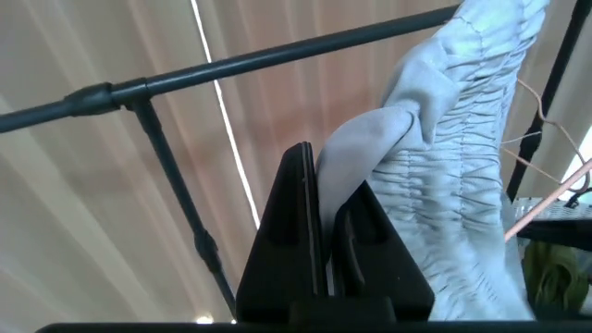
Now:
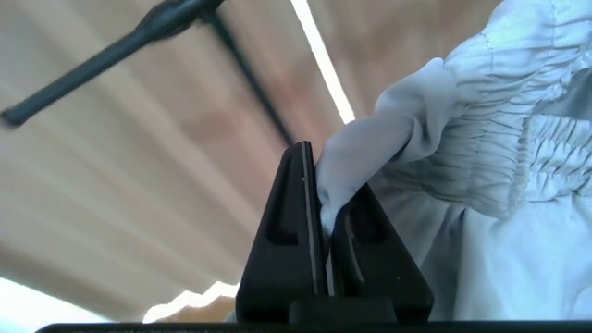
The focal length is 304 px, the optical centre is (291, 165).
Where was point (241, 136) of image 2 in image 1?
[137, 194]
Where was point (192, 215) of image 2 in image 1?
[56, 277]
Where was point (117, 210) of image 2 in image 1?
out of view
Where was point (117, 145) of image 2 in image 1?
out of view
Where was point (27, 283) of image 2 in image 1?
out of view
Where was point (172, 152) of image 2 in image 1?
[48, 203]
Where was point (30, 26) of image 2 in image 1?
out of view
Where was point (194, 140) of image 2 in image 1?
[81, 193]
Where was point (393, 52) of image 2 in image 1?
[291, 140]
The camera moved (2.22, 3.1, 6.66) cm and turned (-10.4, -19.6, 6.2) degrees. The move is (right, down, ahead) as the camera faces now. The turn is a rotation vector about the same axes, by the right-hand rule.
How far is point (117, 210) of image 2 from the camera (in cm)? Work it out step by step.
In image 1: out of view, so can't triangulate
Depth ≈ 96.0 cm
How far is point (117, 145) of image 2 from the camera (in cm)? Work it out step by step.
In image 1: out of view, so can't triangulate
Depth ≈ 79.4 cm
